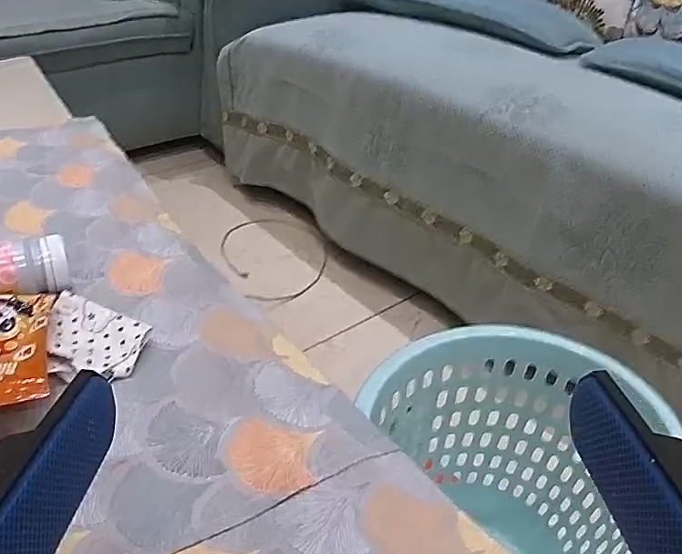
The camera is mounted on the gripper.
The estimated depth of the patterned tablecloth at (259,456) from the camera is 27.9 centimetres.
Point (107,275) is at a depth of 39.7 centimetres.
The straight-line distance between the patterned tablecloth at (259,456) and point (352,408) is 6.8 centimetres.
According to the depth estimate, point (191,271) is 41.1 centimetres from the camera.
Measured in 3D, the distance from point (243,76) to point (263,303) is 55.4 centimetres.
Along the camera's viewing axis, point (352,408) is 32.4 centimetres out.
